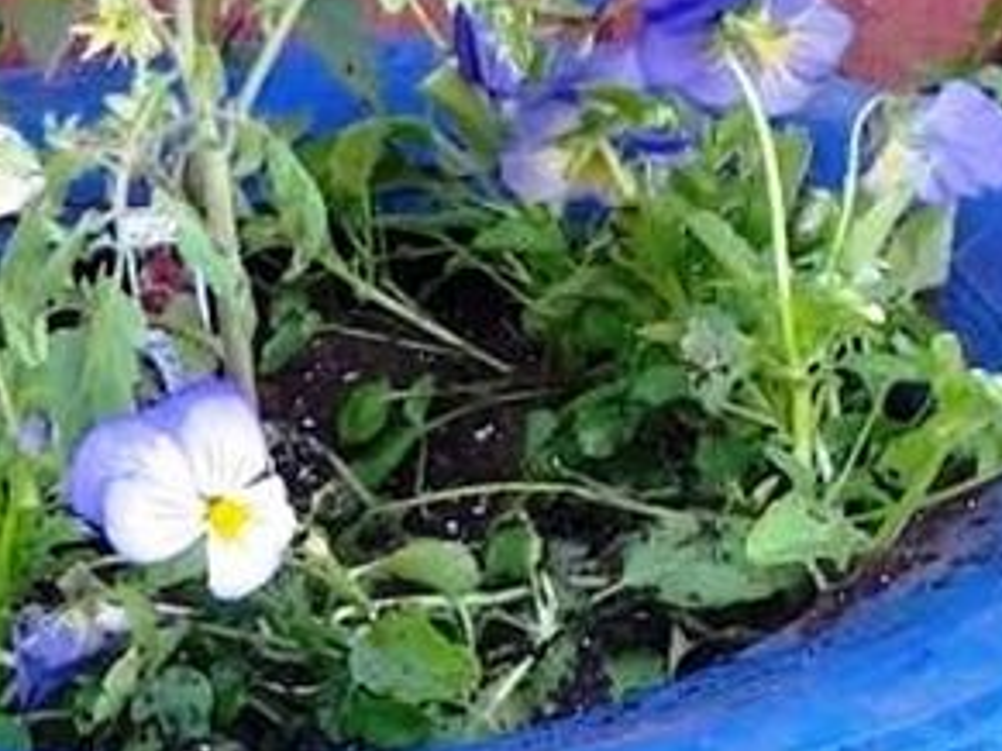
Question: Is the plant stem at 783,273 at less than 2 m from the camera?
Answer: Yep

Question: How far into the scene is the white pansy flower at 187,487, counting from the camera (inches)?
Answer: Looks like 60.2 in.

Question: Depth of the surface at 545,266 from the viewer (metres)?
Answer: The camera is 1.740 m from the surface at 545,266.

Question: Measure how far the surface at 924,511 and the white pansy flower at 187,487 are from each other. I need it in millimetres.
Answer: approx 237 mm

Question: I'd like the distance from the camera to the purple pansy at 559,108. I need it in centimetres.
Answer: 168.4 cm or so.

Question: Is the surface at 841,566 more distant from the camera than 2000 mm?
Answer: Nope

